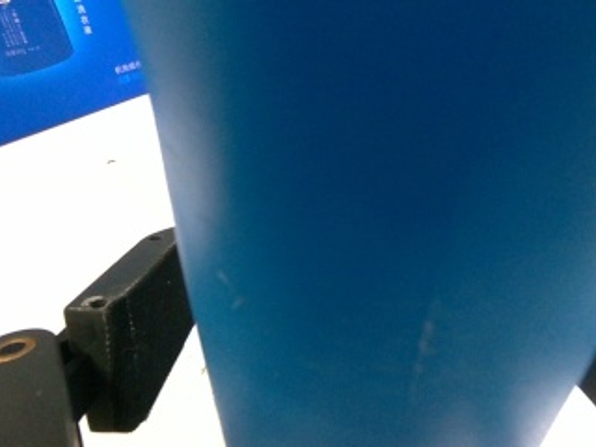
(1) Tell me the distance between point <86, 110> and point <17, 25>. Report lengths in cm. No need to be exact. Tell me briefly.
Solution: The Euclidean distance from point <86, 110> to point <17, 25> measures 8 centimeters.
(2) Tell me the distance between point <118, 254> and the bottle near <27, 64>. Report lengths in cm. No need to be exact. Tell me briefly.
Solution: The Euclidean distance from point <118, 254> to the bottle near <27, 64> measures 19 centimeters.
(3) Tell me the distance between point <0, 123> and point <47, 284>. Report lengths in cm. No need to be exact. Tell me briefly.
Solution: The Euclidean distance from point <0, 123> to point <47, 284> measures 17 centimeters.
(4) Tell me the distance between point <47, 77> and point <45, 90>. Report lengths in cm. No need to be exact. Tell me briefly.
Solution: The Euclidean distance from point <47, 77> to point <45, 90> measures 1 centimeter.
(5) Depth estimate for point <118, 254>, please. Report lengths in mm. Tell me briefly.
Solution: Measured from the camera, point <118, 254> is 215 millimeters away.
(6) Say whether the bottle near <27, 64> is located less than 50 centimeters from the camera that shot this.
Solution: Yes
